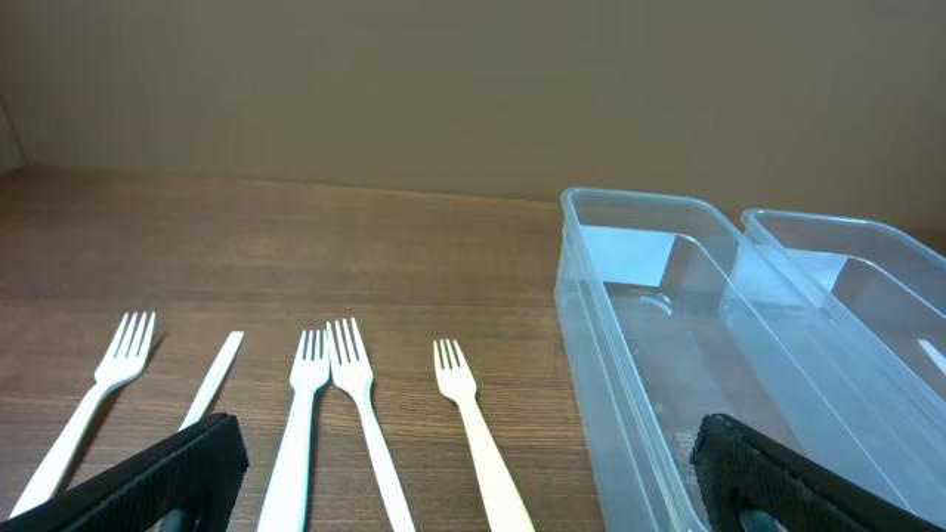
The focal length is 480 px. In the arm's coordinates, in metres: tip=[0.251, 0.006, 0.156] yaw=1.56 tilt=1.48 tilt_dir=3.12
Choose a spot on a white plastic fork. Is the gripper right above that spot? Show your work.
White plastic fork: pixel (120, 370)
Going straight down, the gripper lands: below the picture
Error right in the picture ≈ -0.225 m
Error up in the picture ≈ 0.174 m
Picture right, in the arm's axes = (cos(yaw), sin(yaw)) = (cos(1.56), sin(1.56)) = (0.011, 1.000)
Picture up, in the arm's axes = (-sin(yaw), cos(yaw)) = (-1.000, 0.011)
Move = error right * picture right + error up * picture up = -0.225 * (0.011, 1.000) + 0.174 * (-1.000, 0.011) = (-0.176, -0.223) m
New position = tip + move = (0.251, 0.006) + (-0.176, -0.223) = (0.075, -0.217) m
Length of the move = sqrt((-0.176)^2 + (-0.223)^2) = 0.284 m
Lined up (within 0.02 m)? 0.284 >= 0.02, so no
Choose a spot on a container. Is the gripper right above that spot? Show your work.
Container: pixel (701, 339)
Going straight down, the gripper lands: below the picture
Error right in the picture ≈ 0.209 m
Error up in the picture ≈ 0.252 m
Picture right, in the arm's axes = (cos(yaw), sin(yaw)) = (cos(1.56), sin(1.56)) = (0.011, 1.000)
Picture up, in the arm's axes = (-sin(yaw), cos(yaw)) = (-1.000, 0.011)
Move = error right * picture right + error up * picture up = 0.209 * (0.011, 1.000) + 0.252 * (-1.000, 0.011) = (-0.250, 0.212) m
New position = tip + move = (0.251, 0.006) + (-0.250, 0.212) = (0.001, 0.218) m
Length of the move = sqrt((-0.250)^2 + 0.212^2) = 0.328 m
Lined up (within 0.02 m)? 0.328 >= 0.02, so no
